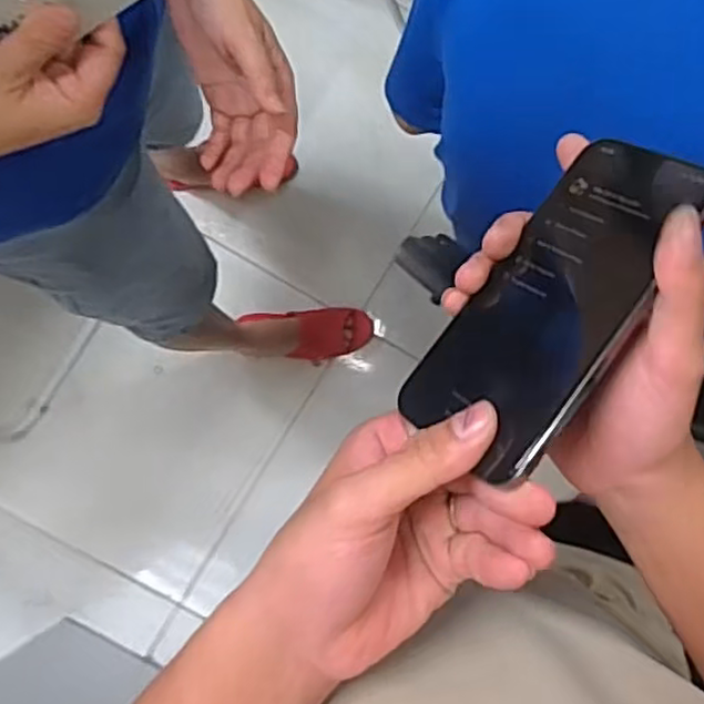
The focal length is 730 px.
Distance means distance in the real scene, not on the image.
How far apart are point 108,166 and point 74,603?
1.12 meters

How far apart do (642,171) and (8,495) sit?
1.44m

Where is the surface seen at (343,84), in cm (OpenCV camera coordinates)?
(0.3, -51.6, 143.2)

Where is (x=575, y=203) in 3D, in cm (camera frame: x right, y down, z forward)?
(10.4, -6.8, 31.8)

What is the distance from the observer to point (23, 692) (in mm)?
1108

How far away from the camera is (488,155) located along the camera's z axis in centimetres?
56.9

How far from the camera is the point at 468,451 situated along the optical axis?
11.08 inches

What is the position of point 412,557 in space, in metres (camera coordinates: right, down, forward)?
(0.031, 0.088, 0.328)

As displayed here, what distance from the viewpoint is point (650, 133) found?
472 millimetres

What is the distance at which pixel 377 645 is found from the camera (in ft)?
1.06

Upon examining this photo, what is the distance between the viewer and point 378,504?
287 millimetres

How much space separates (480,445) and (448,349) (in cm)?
5.9

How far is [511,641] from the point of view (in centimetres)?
34.8

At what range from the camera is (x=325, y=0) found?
1.42m

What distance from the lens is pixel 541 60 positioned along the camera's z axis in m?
0.50
